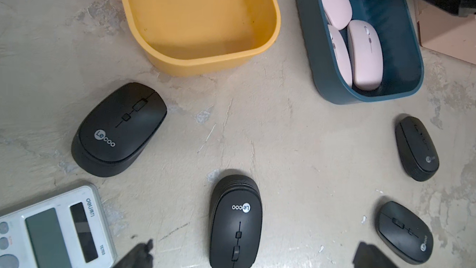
(1) Checking: how far is the white calculator from my camera right now?
Solution: The depth is 8 in.
(2) Does a 4 in opening suffice to grasp the side black mouse @ [403, 231] across its width? Reply YES or NO.
Solution: YES
(3) Let me know the depth of the side black mouse @ [403, 231].
Solution: It's roughly 13 in from the lens.
